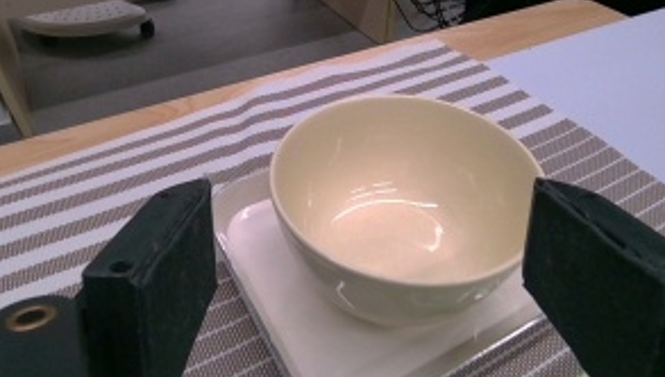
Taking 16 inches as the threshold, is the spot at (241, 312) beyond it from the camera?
Nope.
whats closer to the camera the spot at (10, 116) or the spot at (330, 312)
The spot at (330, 312).
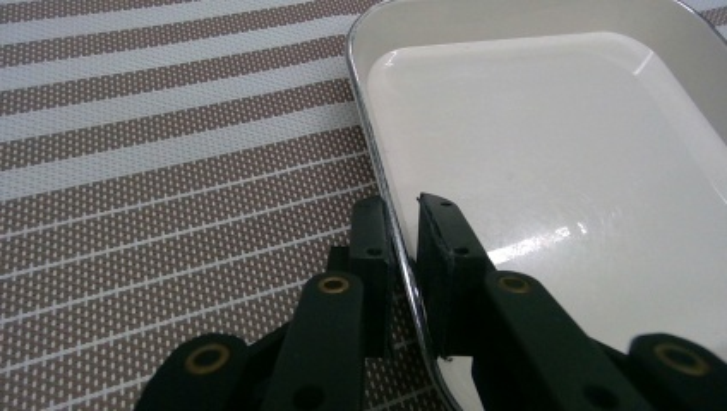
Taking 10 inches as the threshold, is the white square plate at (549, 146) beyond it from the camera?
Nope.
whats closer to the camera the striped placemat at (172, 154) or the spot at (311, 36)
The striped placemat at (172, 154).
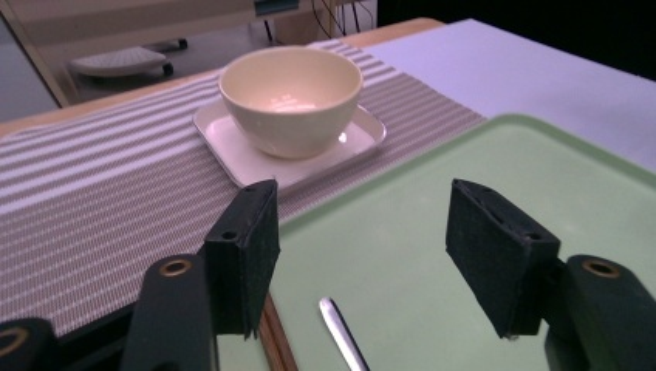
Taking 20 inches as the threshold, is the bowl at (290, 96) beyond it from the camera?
Nope.
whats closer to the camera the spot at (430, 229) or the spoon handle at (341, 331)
The spoon handle at (341, 331).
